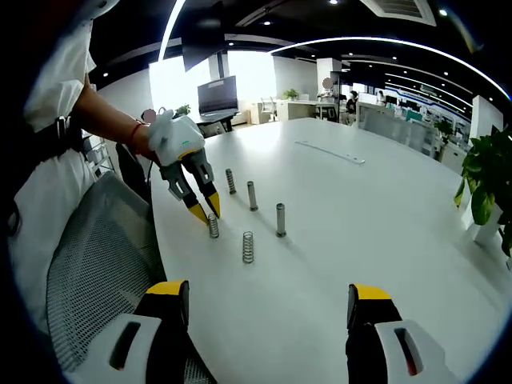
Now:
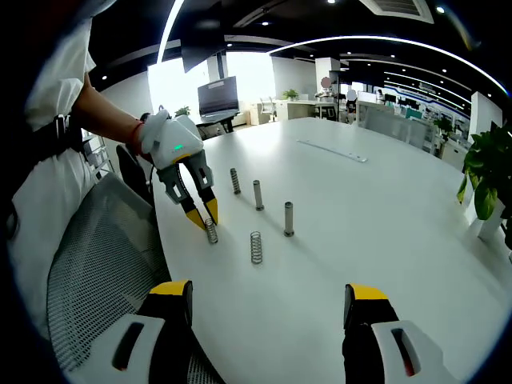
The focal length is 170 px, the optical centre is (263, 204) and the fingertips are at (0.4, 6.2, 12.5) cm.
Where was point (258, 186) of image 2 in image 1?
[252, 187]
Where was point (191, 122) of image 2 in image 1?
[192, 121]
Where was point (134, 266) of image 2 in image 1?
[131, 263]
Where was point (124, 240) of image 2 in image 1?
[122, 237]
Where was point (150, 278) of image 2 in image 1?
[146, 275]
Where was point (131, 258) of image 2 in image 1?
[129, 254]
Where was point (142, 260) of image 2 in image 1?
[139, 256]
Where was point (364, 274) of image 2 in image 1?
[358, 276]
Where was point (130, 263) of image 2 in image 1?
[127, 259]
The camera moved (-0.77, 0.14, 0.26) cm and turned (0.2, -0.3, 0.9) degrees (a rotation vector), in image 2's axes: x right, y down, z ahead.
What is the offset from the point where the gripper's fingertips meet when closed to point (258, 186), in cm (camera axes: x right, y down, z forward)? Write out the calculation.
In image 1: (252, 187)
Lens distortion: small
Corrected for the turn = (252, 187) rotated by (-0.2, 0.3, -0.9) degrees = (253, 188)
Shift in x = 253 - 258 = -5 px, too small to triangulate
Estimated depth ≈ 29.2 cm
Right of the camera = (x - centre x) * depth / focal length = (258 - 263) * 29.2 / 170 = -0.9 cm
Down from the camera = (y - centre y) * depth / focal length = (186 - 204) * 29.2 / 170 = -3.1 cm
Offset = (right, down, depth) - fingertips = (-0.9, -3.1, 29.2) - (0.4, 6.2, 12.5) = (-1.3, -9.3, 16.7) cm
Between the fingers? no
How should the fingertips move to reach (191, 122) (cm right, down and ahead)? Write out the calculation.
In image 1: (192, 121)
Lens distortion: too large to triangulate
Estimated depth ≈ 20.7 cm
Right of the camera ≈ -10.3 cm
Down from the camera ≈ -11.7 cm
Offset = (right, down, depth) - fingertips = (-10.3, -11.7, 20.7) - (0.4, 6.2, 12.5) = (-10.7, -17.9, 8.2) cm
Between the fingers? no
